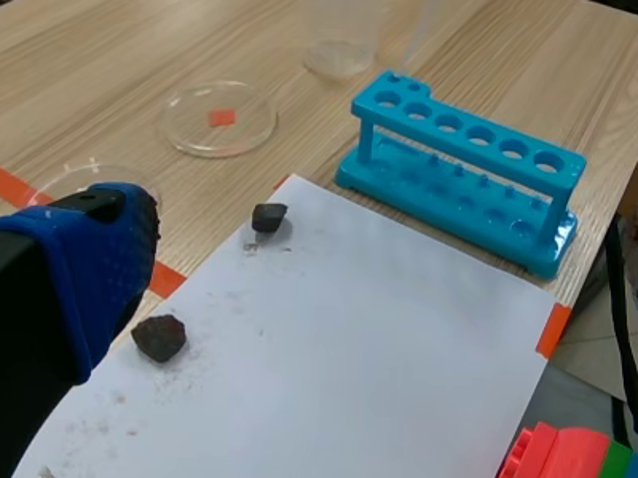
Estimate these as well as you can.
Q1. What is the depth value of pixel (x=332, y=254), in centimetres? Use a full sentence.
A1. The distance between the lens and pixel (x=332, y=254) is 41.1 cm.

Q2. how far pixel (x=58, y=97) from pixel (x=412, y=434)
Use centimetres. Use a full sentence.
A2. Pixel (x=58, y=97) and pixel (x=412, y=434) sit about 39.2 cm from each other.

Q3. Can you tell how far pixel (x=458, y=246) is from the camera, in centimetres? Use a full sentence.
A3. The distance between the lens and pixel (x=458, y=246) is 41.8 cm.

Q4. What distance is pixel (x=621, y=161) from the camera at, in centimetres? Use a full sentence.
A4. In camera coordinates, pixel (x=621, y=161) has a depth of 48.6 cm.

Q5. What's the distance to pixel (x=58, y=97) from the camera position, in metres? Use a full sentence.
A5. Pixel (x=58, y=97) sits 0.519 m from the camera.

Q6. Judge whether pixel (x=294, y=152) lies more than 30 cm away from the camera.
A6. yes

